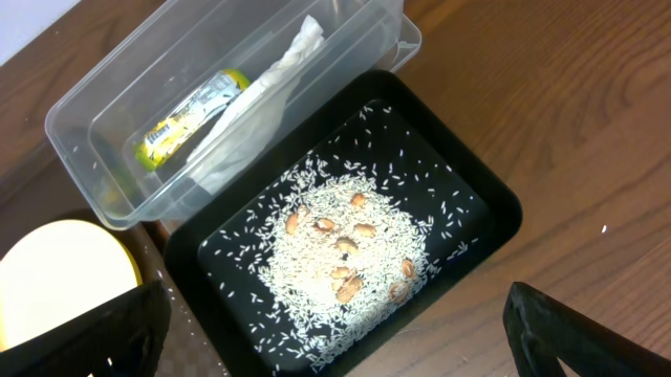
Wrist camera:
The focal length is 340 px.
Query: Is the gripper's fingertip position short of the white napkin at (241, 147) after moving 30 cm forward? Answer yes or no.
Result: No.
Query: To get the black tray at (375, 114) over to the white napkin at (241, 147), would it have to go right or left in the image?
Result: Left.
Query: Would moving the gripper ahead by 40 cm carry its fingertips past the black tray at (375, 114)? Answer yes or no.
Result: Yes.
